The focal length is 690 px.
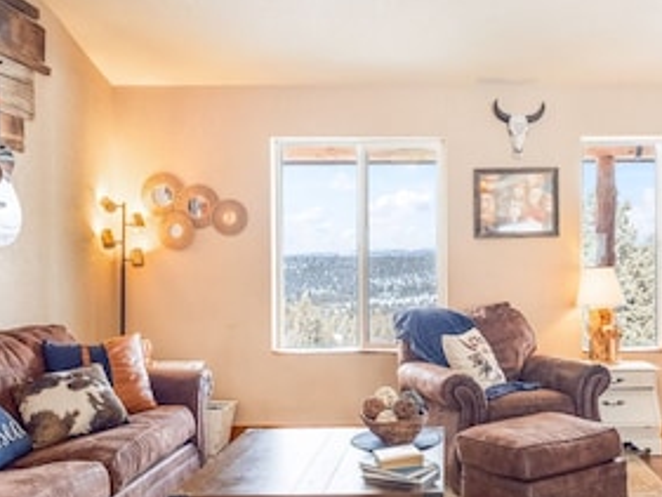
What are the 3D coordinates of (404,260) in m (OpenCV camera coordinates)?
(0.53, 0.08, 4.76)

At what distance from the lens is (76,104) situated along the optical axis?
452 centimetres

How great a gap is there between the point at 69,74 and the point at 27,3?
513 millimetres

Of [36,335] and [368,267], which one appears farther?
[368,267]

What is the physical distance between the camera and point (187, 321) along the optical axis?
488 cm

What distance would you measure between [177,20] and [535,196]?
2.46m

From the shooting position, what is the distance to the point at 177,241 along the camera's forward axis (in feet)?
15.9

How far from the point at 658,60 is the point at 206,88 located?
3.01 meters

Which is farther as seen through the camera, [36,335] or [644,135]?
[644,135]

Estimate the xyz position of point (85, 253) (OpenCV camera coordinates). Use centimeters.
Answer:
(-148, 3, 462)

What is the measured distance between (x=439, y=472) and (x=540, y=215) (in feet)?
8.41

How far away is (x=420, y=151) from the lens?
4.77m

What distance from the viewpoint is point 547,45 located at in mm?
4066

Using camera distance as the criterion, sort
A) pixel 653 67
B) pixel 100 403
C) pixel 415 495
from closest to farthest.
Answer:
pixel 415 495, pixel 100 403, pixel 653 67

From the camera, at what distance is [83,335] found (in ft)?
15.0

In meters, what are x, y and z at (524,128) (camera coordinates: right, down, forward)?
(1.32, -0.81, 4.49)

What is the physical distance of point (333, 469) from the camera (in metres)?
2.54

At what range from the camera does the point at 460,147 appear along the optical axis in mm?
4605

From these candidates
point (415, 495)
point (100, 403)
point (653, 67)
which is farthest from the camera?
point (653, 67)

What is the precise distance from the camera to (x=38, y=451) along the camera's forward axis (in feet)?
9.93

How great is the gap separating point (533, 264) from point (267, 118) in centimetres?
207

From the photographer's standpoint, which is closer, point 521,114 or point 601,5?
point 601,5

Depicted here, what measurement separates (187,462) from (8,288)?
4.33 ft
